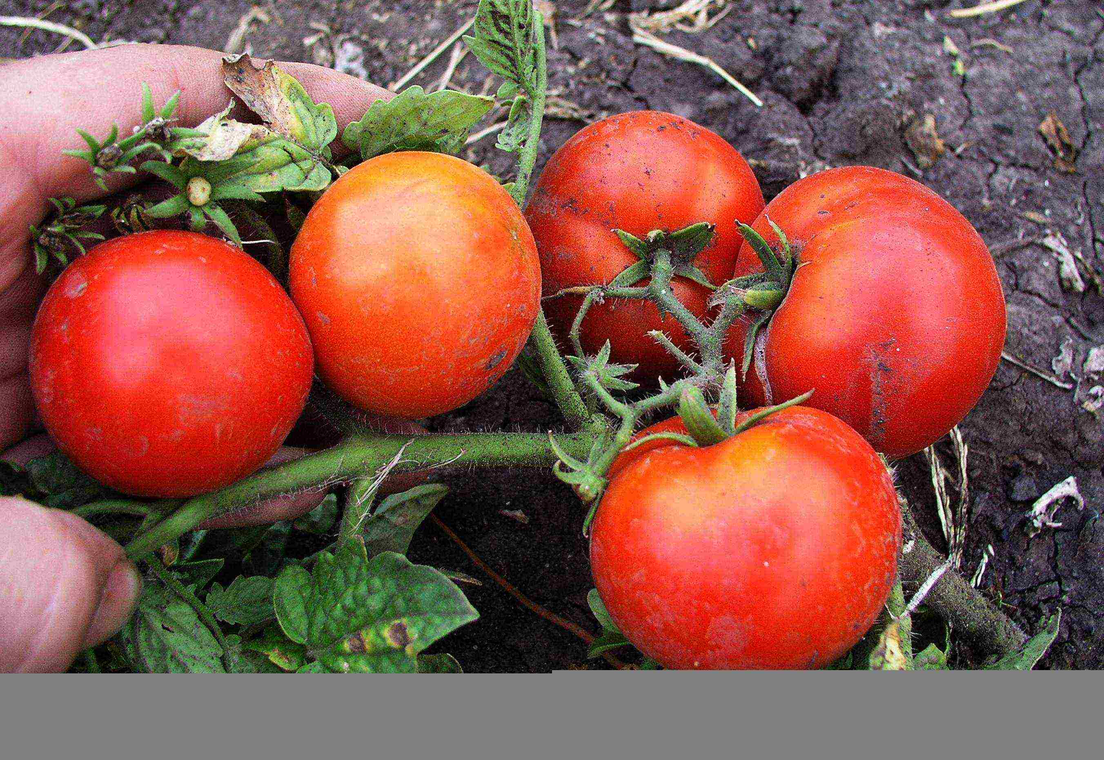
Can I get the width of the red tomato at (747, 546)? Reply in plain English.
The true width of the red tomato at (747, 546) is 2.4 inches.

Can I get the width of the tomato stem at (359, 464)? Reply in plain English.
The true width of the tomato stem at (359, 464) is 0.3 inches.

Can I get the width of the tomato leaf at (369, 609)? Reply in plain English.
The true width of the tomato leaf at (369, 609) is 1.1 inches.

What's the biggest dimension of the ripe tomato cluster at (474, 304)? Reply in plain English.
The estimated length of the ripe tomato cluster at (474, 304) is 7.6 inches.

